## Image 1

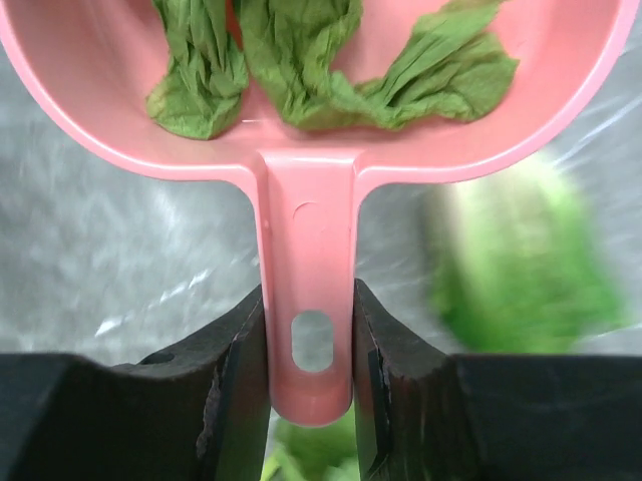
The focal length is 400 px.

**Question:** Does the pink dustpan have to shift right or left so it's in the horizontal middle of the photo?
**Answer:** Right

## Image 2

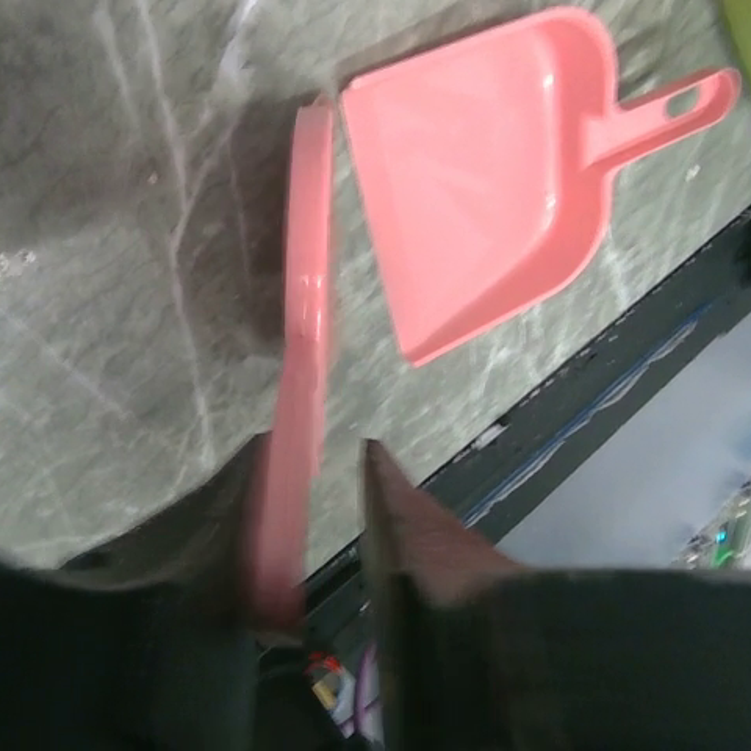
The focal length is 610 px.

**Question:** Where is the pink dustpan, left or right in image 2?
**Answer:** Right

